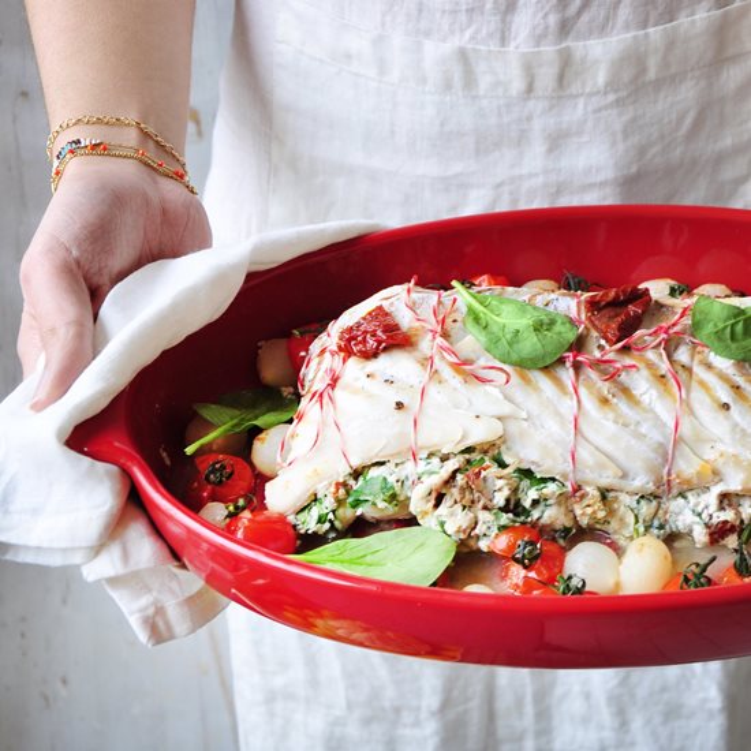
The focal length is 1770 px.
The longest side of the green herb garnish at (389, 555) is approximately 0.068 meters.
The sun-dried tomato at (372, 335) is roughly 0.020 meters across.
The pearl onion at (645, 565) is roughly 0.021 meters across.
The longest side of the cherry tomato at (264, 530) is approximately 0.031 meters.
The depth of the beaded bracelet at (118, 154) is 0.870 meters.
